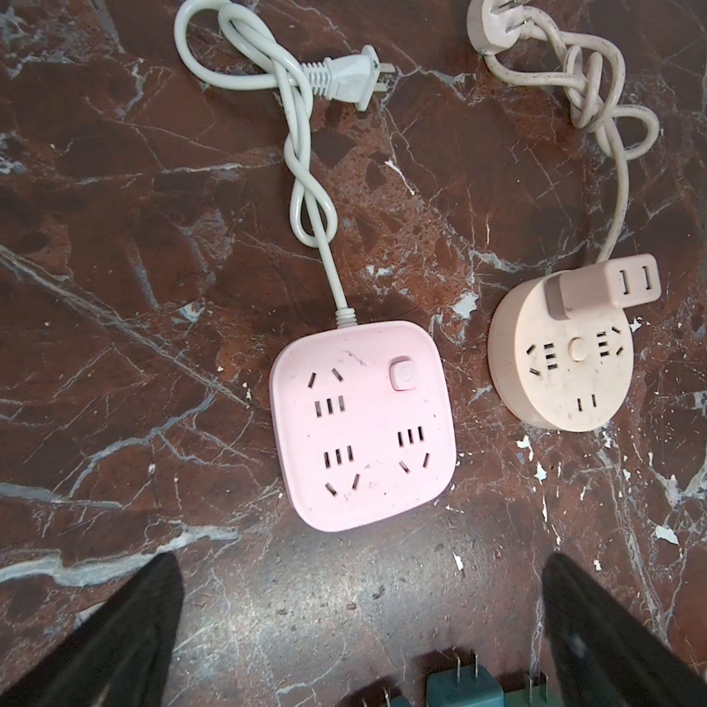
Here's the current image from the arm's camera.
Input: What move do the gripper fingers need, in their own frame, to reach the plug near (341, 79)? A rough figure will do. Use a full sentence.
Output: I'd say 1 centimetre to the left, 12 centimetres up and 21 centimetres forward.
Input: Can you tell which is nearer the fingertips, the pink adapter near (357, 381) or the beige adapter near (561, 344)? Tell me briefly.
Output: Go with the pink adapter.
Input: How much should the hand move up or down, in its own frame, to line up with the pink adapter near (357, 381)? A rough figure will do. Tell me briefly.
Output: The gripper should go 2 centimetres down.
